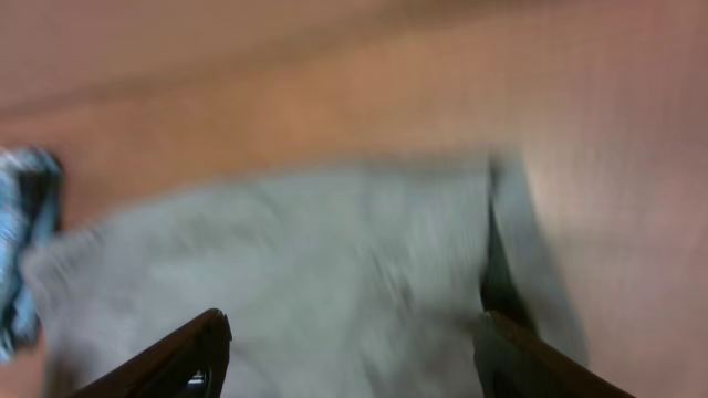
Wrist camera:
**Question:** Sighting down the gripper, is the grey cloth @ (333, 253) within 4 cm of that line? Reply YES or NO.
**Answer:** NO

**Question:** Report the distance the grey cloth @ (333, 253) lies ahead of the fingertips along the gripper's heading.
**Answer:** 16.8 cm

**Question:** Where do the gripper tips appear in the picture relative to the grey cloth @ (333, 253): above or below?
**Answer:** below

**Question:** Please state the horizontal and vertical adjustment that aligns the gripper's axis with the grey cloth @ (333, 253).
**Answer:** 1.5 cm to the left and 8.7 cm down

